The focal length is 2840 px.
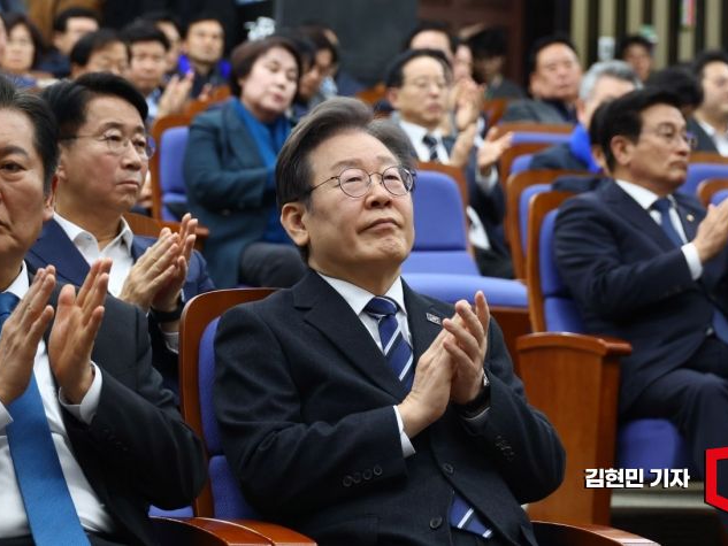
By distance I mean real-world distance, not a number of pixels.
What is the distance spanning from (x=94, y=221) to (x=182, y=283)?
494 millimetres

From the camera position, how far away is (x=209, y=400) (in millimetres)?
4375

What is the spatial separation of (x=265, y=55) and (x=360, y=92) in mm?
4990

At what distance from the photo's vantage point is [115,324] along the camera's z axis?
406 cm

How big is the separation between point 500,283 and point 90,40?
3358 millimetres

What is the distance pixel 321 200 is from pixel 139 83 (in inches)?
281

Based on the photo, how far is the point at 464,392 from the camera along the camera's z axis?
4.15 meters

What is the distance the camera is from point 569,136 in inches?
437

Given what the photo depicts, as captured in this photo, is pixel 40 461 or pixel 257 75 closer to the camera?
pixel 40 461

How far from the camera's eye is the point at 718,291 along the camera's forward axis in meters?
6.72

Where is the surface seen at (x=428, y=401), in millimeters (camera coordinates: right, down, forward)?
(92, 184, 4074)

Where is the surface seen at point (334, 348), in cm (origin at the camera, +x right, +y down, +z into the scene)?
(-5, 11, 431)

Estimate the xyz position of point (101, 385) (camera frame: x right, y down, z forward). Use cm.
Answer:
(-34, 15, 371)

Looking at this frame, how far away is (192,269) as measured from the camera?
222 inches

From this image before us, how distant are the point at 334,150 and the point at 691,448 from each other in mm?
1787

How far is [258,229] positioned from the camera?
8.46 meters

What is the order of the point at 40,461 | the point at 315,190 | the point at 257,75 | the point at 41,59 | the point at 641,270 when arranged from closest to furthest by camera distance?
the point at 40,461
the point at 315,190
the point at 641,270
the point at 257,75
the point at 41,59

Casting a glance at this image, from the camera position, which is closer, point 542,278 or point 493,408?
point 493,408

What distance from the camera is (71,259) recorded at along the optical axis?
516 cm

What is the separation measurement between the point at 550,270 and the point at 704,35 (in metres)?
12.0

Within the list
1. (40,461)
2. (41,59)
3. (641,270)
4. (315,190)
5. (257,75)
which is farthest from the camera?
(41,59)

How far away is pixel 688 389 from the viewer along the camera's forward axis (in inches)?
242

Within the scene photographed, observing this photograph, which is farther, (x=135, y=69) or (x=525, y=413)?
(x=135, y=69)
